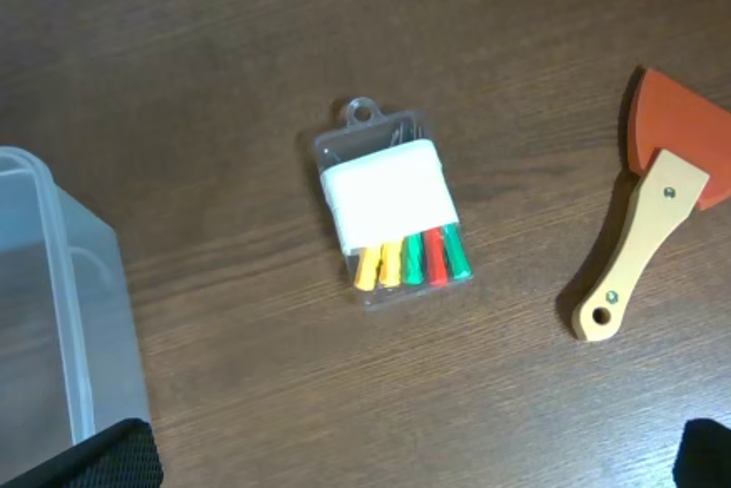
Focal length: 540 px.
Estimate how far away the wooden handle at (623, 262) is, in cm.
34.3
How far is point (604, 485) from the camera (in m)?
0.314
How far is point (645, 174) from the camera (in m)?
0.337
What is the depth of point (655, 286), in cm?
33.8
